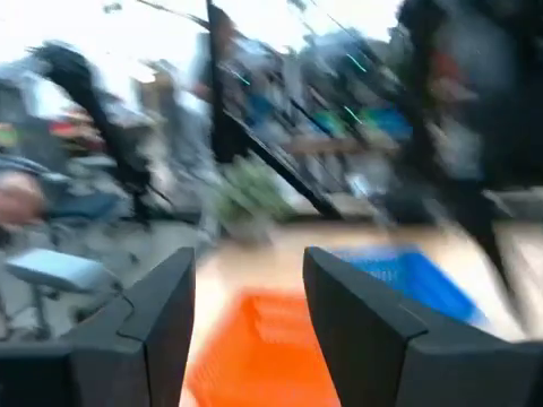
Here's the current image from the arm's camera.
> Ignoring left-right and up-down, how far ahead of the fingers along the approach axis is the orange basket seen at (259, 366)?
6.7 inches.
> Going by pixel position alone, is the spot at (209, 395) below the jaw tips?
Yes.
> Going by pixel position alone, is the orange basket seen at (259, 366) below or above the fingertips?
Below.
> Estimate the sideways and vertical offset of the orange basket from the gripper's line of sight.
Right by 1.1 inches, down by 8.2 inches.
